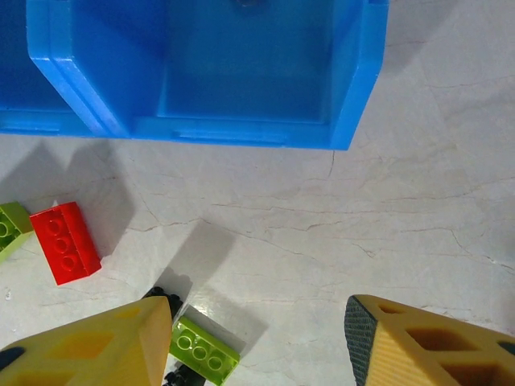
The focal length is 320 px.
<question>If rows were numbered upward starting from the bottom edge, which of the lime-green brick at pixel <197, 349> or the red lego at pixel <59, 225> would be in a lower-numbered row?</question>
<answer>the lime-green brick</answer>
<question>If detections are sorted by top-left-origin y in descending order, which comes first, the red lego at pixel <59, 225> or the lime-green brick at pixel <197, 349>?</question>
<answer>the lime-green brick</answer>
<question>Should someone who says the red lego at pixel <59, 225> appears right of the gripper in the wrist camera view be corrected?</question>
<answer>yes</answer>
<question>Pulling a string tight with the red lego at pixel <59, 225> as the anchor and the lime-green brick at pixel <197, 349> as the far end, which way does it stretch in the image, right or left?</question>
<answer>right</answer>
<question>Nudging the lime-green brick at pixel <197, 349> sideways with fingers on its right side in the camera's view: toward the gripper or away from the gripper?</question>
<answer>away from the gripper</answer>
